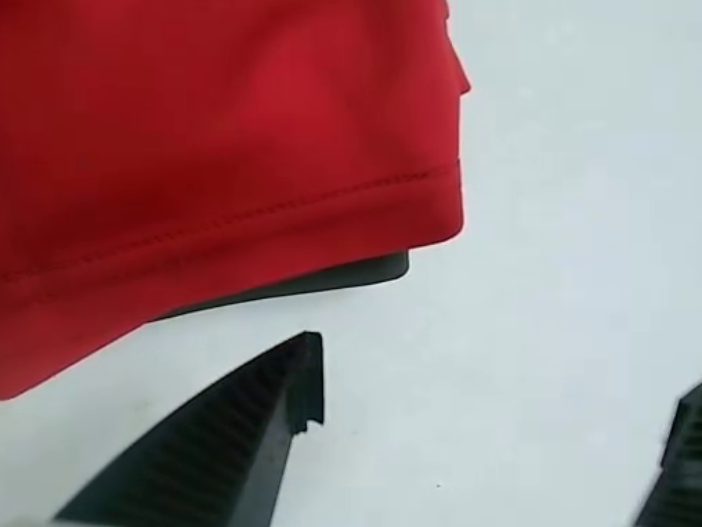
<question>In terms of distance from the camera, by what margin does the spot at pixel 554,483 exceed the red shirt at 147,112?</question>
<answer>8.5 centimetres.</answer>
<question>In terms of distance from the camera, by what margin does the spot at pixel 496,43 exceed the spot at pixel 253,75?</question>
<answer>4.8 centimetres.</answer>
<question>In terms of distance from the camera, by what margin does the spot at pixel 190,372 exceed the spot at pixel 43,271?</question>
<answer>5.1 centimetres.</answer>
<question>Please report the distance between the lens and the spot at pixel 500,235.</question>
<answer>19.5 centimetres.</answer>
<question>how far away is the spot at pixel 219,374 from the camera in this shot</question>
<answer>18.7 centimetres.</answer>
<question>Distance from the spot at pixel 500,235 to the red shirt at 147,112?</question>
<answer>11.2 centimetres.</answer>
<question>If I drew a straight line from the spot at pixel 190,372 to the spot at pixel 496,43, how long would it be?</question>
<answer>13.2 centimetres.</answer>
